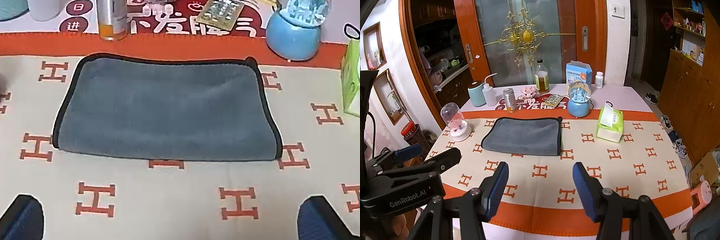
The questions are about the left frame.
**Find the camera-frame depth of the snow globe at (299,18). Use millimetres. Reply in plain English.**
Seen from the camera, the snow globe at (299,18) lies at a depth of 560 mm.

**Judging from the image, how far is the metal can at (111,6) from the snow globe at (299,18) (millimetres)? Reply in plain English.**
The 3D distance between the metal can at (111,6) and the snow globe at (299,18) comes to 316 mm.

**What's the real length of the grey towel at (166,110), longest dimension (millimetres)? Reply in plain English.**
In the real world, the longest dimension of the grey towel at (166,110) is about 298 mm.

